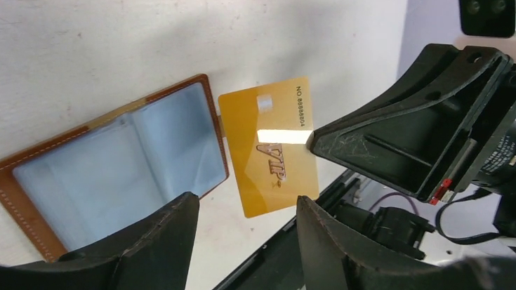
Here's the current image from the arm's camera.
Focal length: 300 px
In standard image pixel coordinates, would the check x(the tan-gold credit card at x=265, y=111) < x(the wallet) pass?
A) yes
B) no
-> B) no
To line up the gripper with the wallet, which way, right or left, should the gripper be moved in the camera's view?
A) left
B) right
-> A) left
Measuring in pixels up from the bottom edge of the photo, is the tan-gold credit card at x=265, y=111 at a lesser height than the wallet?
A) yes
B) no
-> B) no
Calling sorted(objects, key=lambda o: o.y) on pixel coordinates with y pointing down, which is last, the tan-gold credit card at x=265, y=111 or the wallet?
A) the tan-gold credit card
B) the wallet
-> B) the wallet
